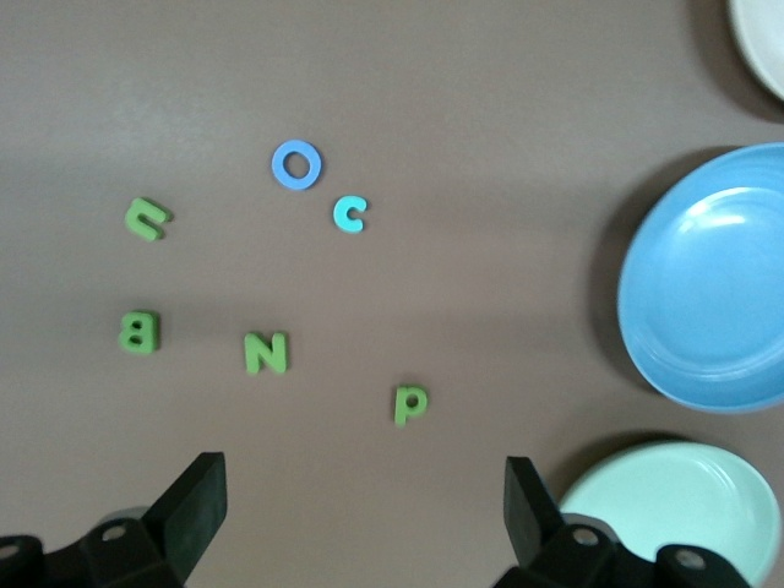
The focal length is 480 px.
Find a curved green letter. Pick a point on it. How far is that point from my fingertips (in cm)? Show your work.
Where the fingertips would meet: at (366, 478), depth ≈ 16.4 cm
Curved green letter: at (148, 219), depth ≈ 33.4 cm
Ahead = object depth − fingertip depth = 33.4 − 16.4 = 17.0 cm
Right of the fingertips ≈ -16.4 cm
Down from the fingertips ≈ -11.8 cm
Total distance = √(ahead² + right² + down²) = √(17.0² + (-16.4)² + (-11.8)²) = 26.4 cm
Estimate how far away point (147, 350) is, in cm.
35.3
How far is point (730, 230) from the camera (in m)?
0.353
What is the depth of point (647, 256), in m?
0.352
